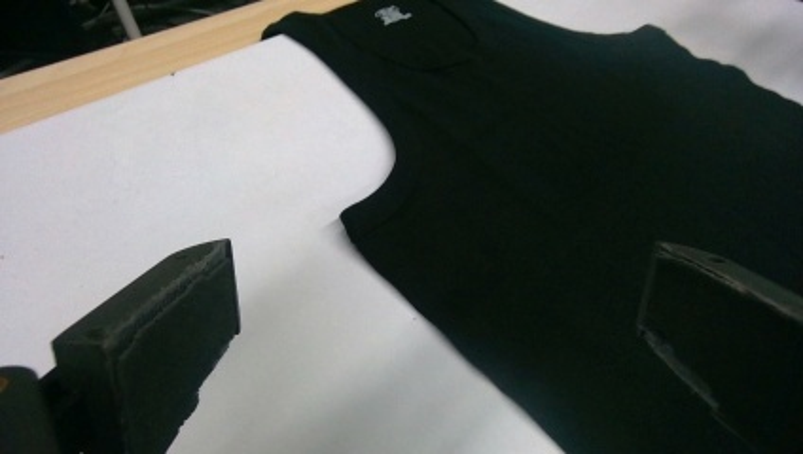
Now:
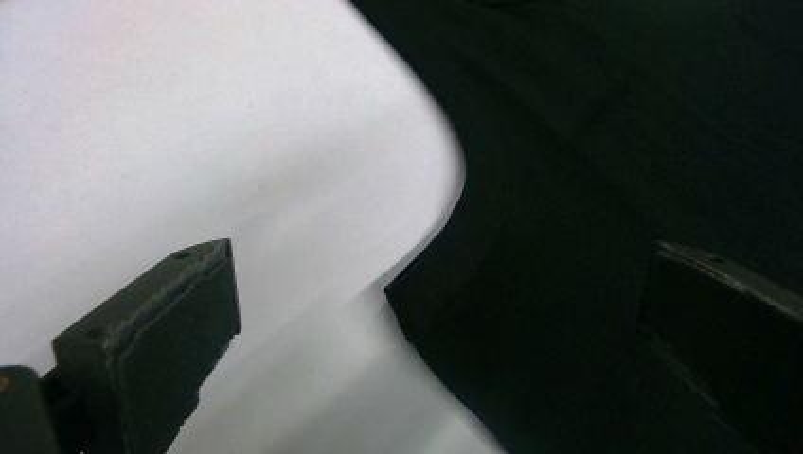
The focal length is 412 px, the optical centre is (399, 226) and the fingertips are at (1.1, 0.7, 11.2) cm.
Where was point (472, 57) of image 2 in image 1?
[408, 100]
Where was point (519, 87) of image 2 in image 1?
[437, 115]
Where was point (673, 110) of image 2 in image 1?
[542, 126]
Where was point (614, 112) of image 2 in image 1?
[500, 128]
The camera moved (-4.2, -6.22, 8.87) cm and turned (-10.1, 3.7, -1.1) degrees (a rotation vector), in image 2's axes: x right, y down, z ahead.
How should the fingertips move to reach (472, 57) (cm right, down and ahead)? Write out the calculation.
Same point in image 1: (408, 100)
Lens distortion: small
Without the rotation = (408, 100) rotated by (10.1, -3.7, 1.1) degrees = (384, 15)
Disparity in x = 384 − 472 = -88 px
Pixels from centre = 384 − 399 = -15 px
Depth = (focal length × move right − pixels from centre × move ahead) / disparity = (412 × (-4.2) − (-15) × 8.87) / (-88) = (-1730.4 − (-133.05)) / (-88) = -1597.35 / (-88) = 18.2 cm
Right of the camera = (x − centre x) × depth / focal length = (472 − 399) × 18.2 / 412 = 3.2 cm
Down from the camera = (y − centre y) × depth / focal length = (57 − 226) × 18.2 / 412 = -7.5 cm
Offset = (right, down, depth) − fingertips = (3.2, -7.5, 18.2) − (1.1, 0.7, 11.2) = (2.1, -8.2, 7.0) cm
Between the fingers? no
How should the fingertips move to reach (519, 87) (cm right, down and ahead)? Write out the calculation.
Same point in image 1: (437, 115)
Lens distortion: small
Without the rotation = (437, 115) rotated by (10.1, -3.7, 1.1) degrees = (415, 34)
Disparity in x = 415 − 519 = -104 px
Pixels from centre = 415 − 399 = 16 px
Depth = (focal length × move right − pixels from centre × move ahead) / disparity = (412 × (-4.2) − 16 × 8.87) / (-104) = (-1730.4 − 141.92) / (-104) = -1872.32 / (-104) = 18.0 cm
Right of the camera = (x − centre x) × depth / focal length = (519 − 399) × 18.0 / 412 = 5.2 cm
Down from the camera = (y − centre y) × depth / focal length = (87 − 226) × 18.0 / 412 = -6.1 cm
Offset = (right, down, depth) − fingertips = (5.2, -6.1, 18.0) − (1.1, 0.7, 11.2) = (4.1, -6.8, 6.8) cm
Between the fingers? no
